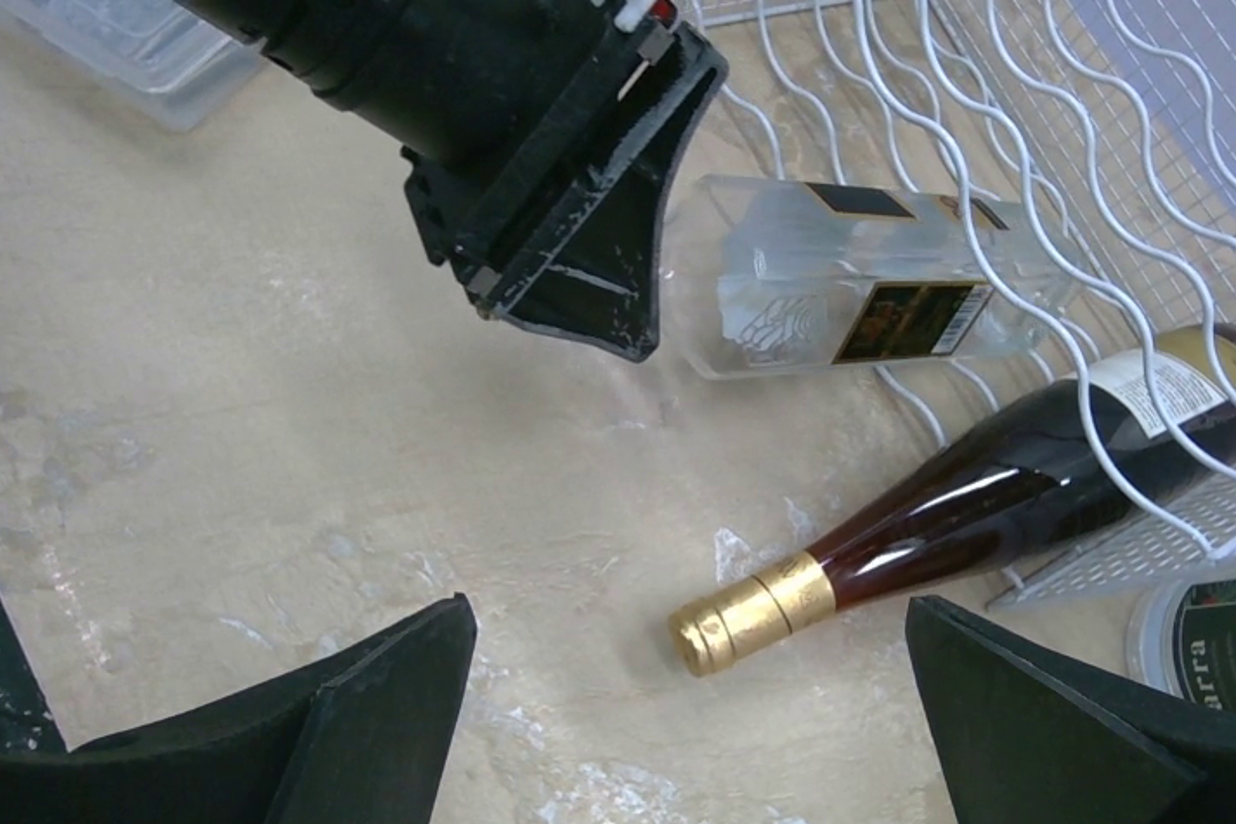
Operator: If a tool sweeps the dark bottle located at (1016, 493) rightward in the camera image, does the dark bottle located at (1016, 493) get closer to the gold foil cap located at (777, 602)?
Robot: No
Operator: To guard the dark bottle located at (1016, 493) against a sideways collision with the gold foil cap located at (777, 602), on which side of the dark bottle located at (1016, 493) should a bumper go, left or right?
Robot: Left
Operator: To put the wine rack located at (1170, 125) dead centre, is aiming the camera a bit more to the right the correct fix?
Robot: Yes
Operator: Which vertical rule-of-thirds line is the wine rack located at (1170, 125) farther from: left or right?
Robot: Left
